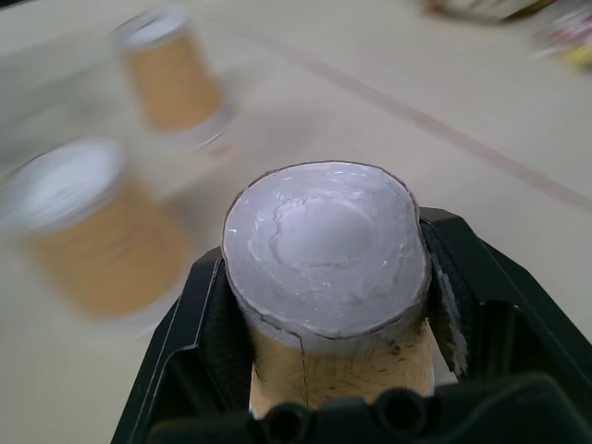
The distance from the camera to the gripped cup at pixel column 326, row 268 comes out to 7.5 centimeters.
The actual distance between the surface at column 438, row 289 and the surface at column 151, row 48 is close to 24.4 centimeters.
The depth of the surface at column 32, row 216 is 14.0 centimeters.
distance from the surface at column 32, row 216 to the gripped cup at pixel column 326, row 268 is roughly 12.6 centimeters
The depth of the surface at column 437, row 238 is 7.4 centimeters.
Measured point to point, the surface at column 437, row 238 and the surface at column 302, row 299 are 3.0 centimeters apart.
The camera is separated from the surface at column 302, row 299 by 7.1 centimeters.
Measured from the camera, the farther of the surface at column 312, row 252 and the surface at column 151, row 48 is the surface at column 151, row 48.
